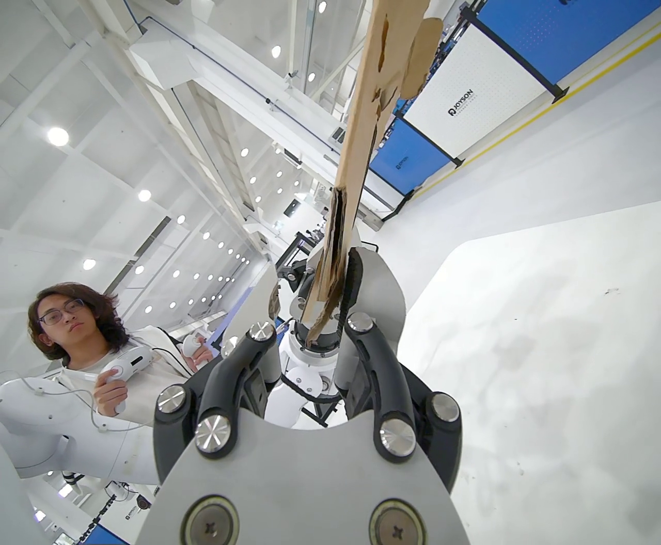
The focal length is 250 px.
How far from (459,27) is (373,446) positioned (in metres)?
3.43

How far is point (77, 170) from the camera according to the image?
10.377ft

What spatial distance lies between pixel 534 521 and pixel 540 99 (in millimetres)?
3374

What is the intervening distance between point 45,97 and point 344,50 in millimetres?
4893

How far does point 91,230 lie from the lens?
373.3cm

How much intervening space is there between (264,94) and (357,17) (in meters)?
3.26

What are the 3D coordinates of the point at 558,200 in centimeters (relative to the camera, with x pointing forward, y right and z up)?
(129.2, 140.3, 40.0)

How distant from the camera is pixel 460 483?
0.877ft

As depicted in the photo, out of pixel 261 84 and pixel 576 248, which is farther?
pixel 261 84

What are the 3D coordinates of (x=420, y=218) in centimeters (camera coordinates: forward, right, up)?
(328.7, 144.2, 69.1)

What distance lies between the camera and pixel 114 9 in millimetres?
2134

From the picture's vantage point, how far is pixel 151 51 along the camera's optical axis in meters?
2.47

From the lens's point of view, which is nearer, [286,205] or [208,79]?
[208,79]

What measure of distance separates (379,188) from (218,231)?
3.90m

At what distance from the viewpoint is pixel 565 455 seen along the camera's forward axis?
19.9 centimetres

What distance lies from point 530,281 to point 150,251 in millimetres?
5730

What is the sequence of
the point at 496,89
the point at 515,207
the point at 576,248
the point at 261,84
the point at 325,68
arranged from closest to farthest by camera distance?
the point at 576,248 → the point at 515,207 → the point at 496,89 → the point at 261,84 → the point at 325,68

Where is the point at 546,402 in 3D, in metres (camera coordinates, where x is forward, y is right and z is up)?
(0.243, 0.249, -0.140)

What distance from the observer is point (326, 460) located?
0.182 feet

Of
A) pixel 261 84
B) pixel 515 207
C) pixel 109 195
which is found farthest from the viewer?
pixel 109 195

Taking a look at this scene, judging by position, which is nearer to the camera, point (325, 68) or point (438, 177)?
point (438, 177)

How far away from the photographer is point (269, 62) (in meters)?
4.14

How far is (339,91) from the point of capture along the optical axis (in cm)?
536.2
